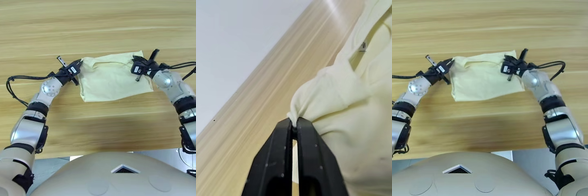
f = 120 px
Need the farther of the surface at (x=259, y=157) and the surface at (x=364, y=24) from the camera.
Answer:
the surface at (x=364, y=24)
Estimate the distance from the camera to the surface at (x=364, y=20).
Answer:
approximately 20.4 centimeters
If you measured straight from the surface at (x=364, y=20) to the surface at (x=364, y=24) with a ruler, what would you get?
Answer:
approximately 1.2 centimeters
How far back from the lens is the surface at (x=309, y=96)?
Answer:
approximately 9.9 centimeters
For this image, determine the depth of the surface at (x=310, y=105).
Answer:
approximately 9.8 centimeters
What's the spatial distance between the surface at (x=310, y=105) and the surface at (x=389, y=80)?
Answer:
approximately 10.1 centimeters
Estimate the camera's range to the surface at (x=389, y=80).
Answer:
approximately 13.8 centimeters
